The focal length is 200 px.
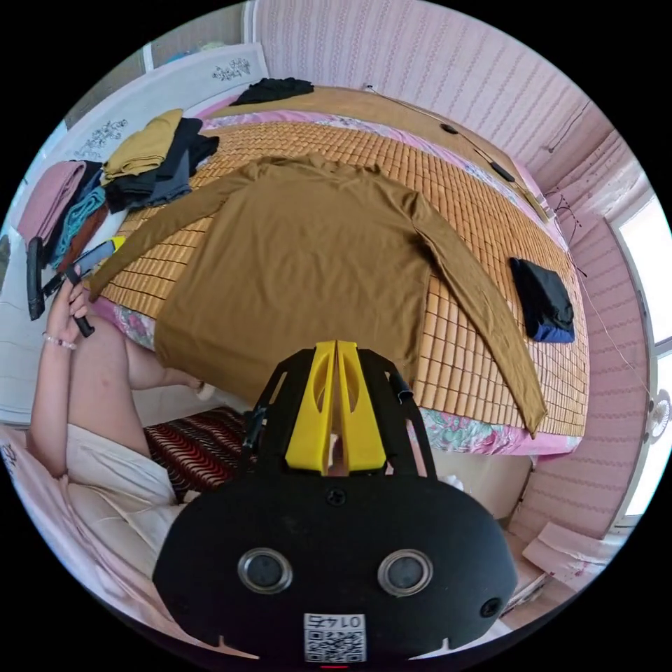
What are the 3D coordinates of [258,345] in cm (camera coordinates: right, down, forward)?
(-13.3, 0.5, 31.8)

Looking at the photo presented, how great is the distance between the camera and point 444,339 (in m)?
0.355

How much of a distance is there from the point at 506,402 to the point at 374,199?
1.932 feet

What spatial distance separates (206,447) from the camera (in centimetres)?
43.9

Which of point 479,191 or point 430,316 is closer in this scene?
point 430,316

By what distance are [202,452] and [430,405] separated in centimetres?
57.1

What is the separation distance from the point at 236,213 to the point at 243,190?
98mm

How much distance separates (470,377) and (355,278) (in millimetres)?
305

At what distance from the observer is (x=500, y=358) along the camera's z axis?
36.0cm

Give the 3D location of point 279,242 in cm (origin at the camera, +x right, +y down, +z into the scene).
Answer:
(-11.1, -19.2, 34.3)

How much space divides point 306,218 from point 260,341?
0.288 metres

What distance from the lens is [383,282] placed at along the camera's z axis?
36.3 cm

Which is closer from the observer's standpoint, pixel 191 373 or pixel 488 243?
pixel 191 373

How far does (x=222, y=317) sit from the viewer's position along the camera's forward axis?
0.317 meters

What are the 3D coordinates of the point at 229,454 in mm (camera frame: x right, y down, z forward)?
(-313, 325, 470)

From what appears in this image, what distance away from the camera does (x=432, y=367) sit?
0.342m

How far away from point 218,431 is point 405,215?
2.757 feet

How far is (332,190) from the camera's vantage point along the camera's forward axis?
0.412 metres

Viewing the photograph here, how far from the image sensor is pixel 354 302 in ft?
1.130

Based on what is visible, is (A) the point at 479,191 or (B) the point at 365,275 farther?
(A) the point at 479,191

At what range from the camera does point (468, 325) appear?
368mm
